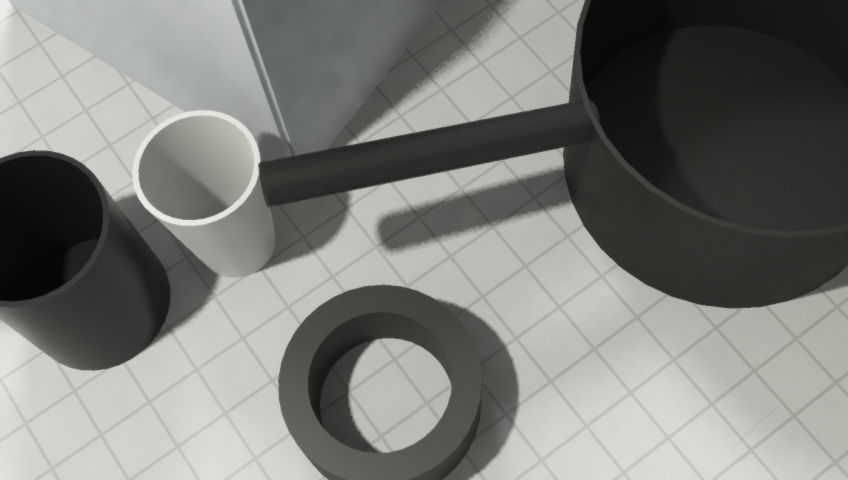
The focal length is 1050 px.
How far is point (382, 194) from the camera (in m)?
0.648
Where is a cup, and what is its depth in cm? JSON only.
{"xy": [205, 184], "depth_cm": 61.3}
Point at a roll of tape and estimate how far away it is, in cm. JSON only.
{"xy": [357, 328], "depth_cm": 58.5}
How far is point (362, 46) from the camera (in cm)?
62.5
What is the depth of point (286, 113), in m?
0.583
